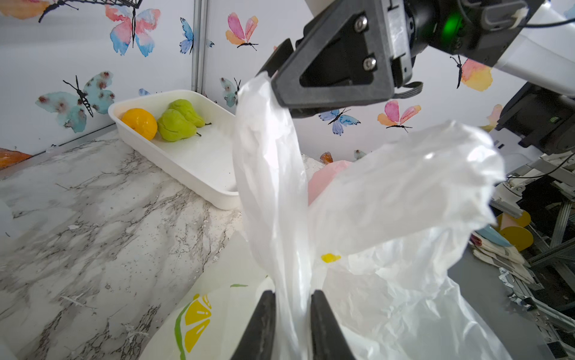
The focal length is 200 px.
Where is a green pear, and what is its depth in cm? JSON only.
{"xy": [176, 129], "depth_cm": 49.5}
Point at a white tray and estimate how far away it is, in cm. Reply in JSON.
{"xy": [194, 159], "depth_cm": 50.9}
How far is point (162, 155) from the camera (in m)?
0.40
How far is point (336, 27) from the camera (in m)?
0.10
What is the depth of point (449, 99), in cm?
58.9
